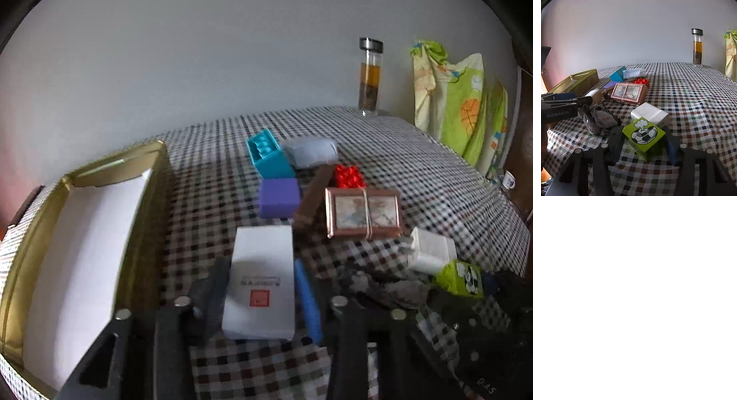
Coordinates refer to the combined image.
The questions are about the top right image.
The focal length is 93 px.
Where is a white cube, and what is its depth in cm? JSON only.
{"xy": [649, 114], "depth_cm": 12.8}
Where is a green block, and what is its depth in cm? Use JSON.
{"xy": [643, 135], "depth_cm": 8.9}
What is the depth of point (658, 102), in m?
0.185
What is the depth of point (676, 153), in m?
0.066
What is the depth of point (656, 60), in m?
0.483
